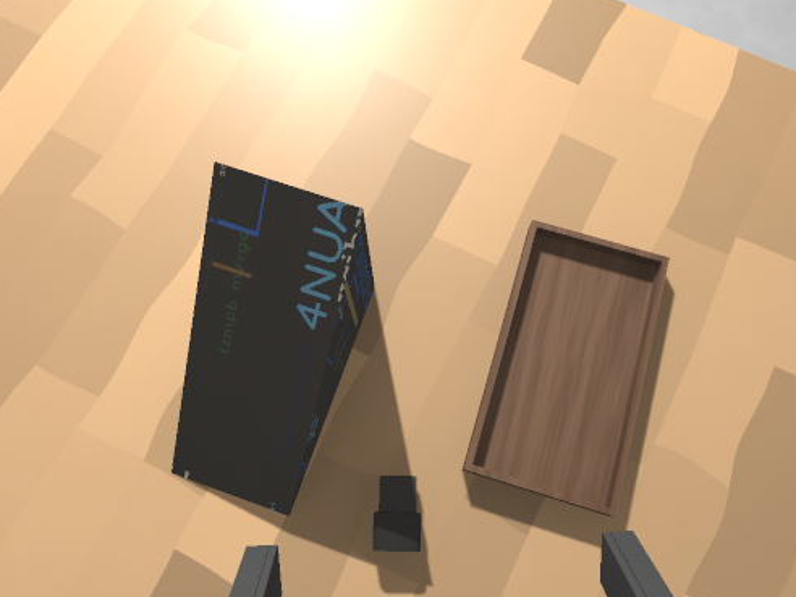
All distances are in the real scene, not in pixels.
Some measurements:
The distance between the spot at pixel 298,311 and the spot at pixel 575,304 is 158 millimetres.
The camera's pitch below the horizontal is 73 degrees.
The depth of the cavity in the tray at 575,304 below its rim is 9 millimetres.
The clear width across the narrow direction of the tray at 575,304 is 70 millimetres.
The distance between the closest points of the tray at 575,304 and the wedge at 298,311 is 73 millimetres.
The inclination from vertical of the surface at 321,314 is 50 degrees.
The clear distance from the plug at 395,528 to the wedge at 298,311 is 37 millimetres.
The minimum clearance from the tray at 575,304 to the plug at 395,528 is 24 millimetres.
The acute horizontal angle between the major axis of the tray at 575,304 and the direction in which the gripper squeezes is 71 degrees.
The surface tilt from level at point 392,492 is 0 degrees.
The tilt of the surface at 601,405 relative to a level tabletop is 0 degrees.
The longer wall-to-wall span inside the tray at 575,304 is 134 millimetres.
